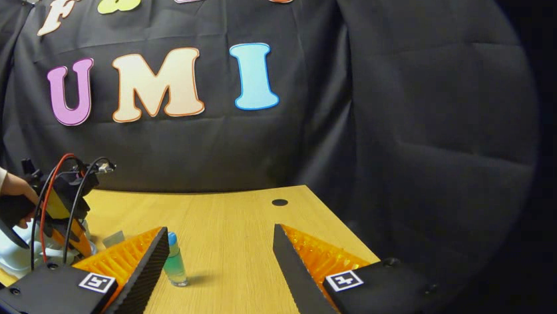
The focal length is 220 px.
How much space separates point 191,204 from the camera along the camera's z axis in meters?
0.697

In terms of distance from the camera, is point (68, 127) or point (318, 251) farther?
point (68, 127)

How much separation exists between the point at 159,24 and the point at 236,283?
3.464 ft

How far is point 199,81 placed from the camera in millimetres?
723

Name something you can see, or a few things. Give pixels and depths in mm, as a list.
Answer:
- small blue-green bottle [176, 261]: 275 mm

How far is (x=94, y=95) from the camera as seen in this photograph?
587 mm

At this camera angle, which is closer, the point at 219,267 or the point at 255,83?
the point at 219,267

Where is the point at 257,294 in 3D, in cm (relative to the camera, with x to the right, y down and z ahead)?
(-1.6, 29.9, 33.1)

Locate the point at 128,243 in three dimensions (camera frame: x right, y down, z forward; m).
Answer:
(-0.087, 0.065, 0.099)

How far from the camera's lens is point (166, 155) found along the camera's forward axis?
0.732 meters

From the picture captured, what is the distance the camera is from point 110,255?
0.080m

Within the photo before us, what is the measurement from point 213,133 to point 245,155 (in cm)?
15.4

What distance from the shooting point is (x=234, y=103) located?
769 mm

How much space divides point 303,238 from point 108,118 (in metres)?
0.862

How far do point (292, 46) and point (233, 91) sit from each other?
33.7cm

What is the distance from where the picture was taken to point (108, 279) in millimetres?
56

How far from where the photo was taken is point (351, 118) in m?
0.897

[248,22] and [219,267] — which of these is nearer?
[219,267]
